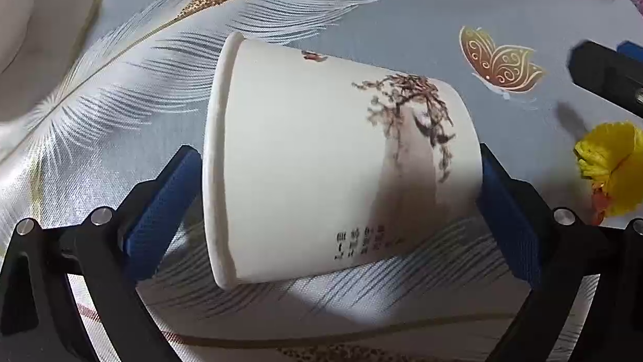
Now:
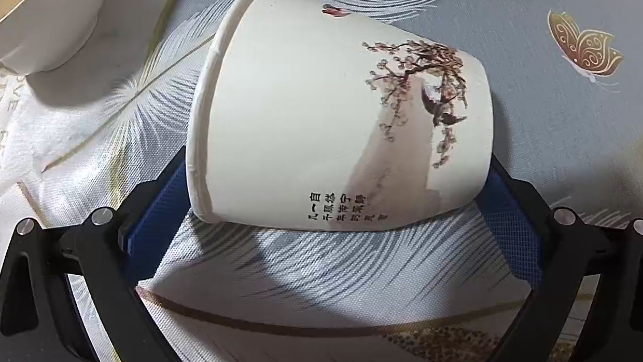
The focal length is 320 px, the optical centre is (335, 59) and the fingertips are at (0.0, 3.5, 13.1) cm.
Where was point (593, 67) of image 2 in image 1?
[508, 84]
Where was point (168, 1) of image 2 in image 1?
[88, 18]
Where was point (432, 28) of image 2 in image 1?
[330, 48]
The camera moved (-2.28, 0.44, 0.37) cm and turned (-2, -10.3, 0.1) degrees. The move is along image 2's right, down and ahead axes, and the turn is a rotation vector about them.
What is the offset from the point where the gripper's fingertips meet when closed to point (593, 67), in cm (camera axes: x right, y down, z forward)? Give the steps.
Same point in image 1: (508, 84)
Lens distortion: too large to triangulate
Depth ≈ 14.5 cm
Right of the camera ≈ 15.5 cm
Down from the camera ≈ 0.5 cm
From the fingertips = (right, down, depth) - fingertips = (15.5, 0.5, 14.5) - (0.0, 3.5, 13.1) = (15.5, -3.0, 1.4) cm
Between the fingers? no
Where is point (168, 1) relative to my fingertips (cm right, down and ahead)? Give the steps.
Same point in image 1: (88, 18)
Lens distortion: too large to triangulate
Depth ≈ 17.1 cm
Right of the camera ≈ -10.0 cm
Down from the camera ≈ -3.5 cm
From the fingertips = (right, down, depth) - fingertips = (-10.0, -3.5, 17.1) - (0.0, 3.5, 13.1) = (-10.0, -7.0, 4.0) cm
Between the fingers? no
